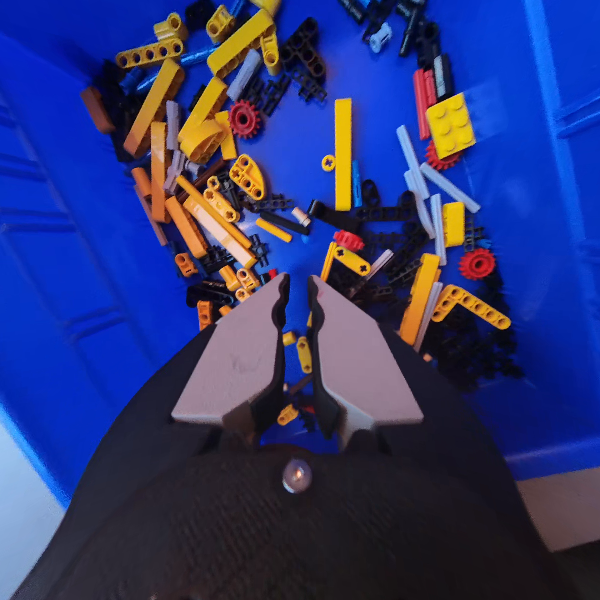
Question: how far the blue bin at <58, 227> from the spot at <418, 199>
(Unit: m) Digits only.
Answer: 0.174

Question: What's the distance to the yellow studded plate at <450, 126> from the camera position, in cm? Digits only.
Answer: 12.3

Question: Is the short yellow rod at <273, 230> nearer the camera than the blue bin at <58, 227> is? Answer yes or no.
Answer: No

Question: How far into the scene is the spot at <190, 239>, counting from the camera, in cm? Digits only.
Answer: 15.4

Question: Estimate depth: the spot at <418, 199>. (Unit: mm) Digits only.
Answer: 138

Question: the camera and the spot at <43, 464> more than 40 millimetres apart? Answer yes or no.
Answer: Yes

